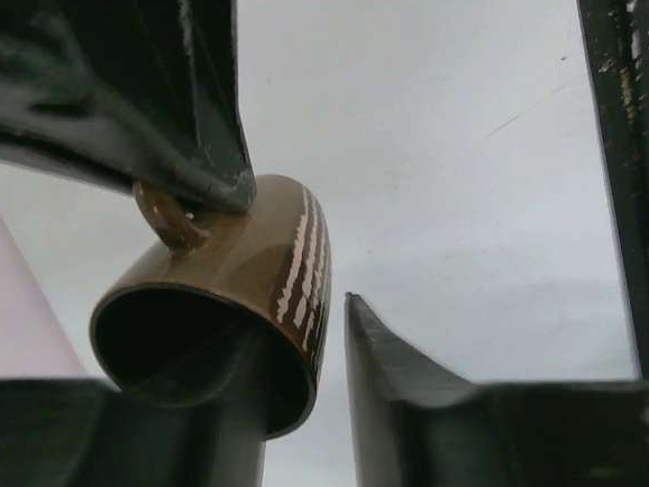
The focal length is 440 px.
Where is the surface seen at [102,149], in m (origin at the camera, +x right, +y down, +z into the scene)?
(-0.043, -0.018, 0.084)

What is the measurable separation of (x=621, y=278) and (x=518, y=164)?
122mm

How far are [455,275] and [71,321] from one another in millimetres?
546

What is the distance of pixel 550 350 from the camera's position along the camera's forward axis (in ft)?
1.268

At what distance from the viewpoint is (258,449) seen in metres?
0.108

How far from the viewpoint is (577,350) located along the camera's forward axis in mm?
378

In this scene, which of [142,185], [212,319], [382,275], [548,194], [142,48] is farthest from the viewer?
[382,275]

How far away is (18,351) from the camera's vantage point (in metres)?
0.590

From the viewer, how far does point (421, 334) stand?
0.426 meters

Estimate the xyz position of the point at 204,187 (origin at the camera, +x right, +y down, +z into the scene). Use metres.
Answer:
(-0.031, -0.014, 0.112)

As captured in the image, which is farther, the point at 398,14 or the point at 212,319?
the point at 398,14

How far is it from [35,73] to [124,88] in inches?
0.82

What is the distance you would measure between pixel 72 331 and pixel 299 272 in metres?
0.637

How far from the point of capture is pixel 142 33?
0.275 ft

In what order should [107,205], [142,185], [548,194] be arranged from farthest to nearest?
[107,205]
[548,194]
[142,185]

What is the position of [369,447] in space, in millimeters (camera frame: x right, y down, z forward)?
(9, 40, 85)

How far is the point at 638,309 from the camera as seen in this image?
0.350 meters

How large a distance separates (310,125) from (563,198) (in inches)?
8.40

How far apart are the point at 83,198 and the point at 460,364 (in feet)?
1.535

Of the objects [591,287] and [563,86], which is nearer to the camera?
[563,86]

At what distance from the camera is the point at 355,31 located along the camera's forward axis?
0.347 m

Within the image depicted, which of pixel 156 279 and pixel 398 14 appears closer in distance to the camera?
pixel 156 279

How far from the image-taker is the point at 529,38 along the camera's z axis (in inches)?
12.16
